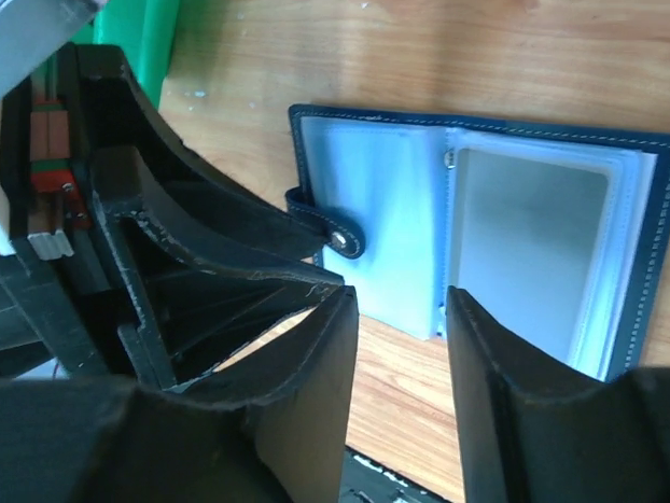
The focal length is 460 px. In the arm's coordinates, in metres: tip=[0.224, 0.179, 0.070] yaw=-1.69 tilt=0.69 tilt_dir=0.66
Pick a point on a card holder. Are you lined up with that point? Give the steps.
Card holder: pixel (517, 211)
Spot straight below the gripper: (452, 243)
Offset right in the image ≈ 0.025 m
Offset up in the image ≈ 0.017 m
Image right, in the arm's axes = (cos(yaw), sin(yaw)) = (cos(-1.69), sin(-1.69)) = (-0.119, -0.993)
Image up, in the arm's axes = (-sin(yaw), cos(yaw)) = (0.993, -0.119)
Move = offset right × image right + offset up × image up = 0.025 × (-0.119, -0.993) + 0.017 × (0.993, -0.119) = (0.014, -0.027) m
Goal = tip + move = (0.224, 0.179) + (0.014, -0.027) = (0.238, 0.152) m
Distance to move = √(0.014² + (-0.027)²) = 0.030 m
Lined up (within 0.02 m)? 0.030 ≥ 0.02, so no
